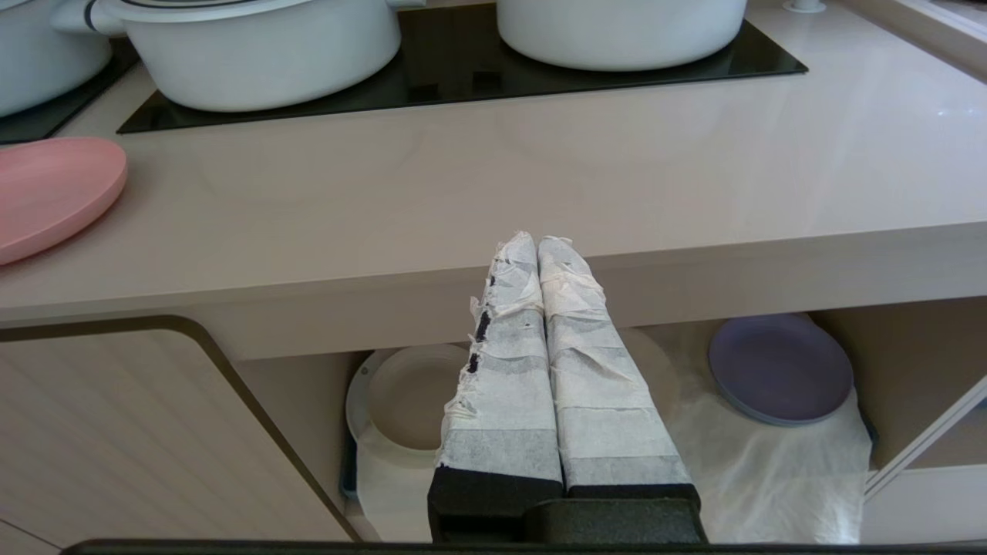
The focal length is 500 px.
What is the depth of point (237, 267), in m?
0.39
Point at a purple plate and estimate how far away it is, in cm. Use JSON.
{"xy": [779, 363], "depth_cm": 74.8}
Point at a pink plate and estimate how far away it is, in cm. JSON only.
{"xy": [63, 174], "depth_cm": 50.3}
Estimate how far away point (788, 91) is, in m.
0.54
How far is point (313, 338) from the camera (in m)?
0.42
